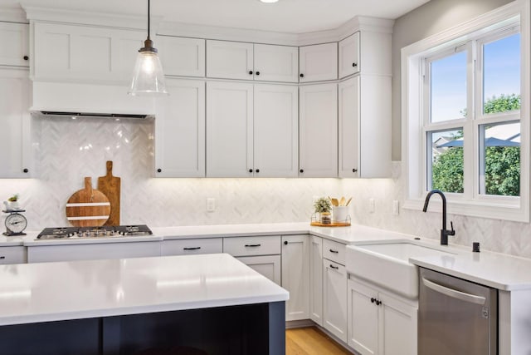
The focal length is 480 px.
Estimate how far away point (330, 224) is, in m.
4.363
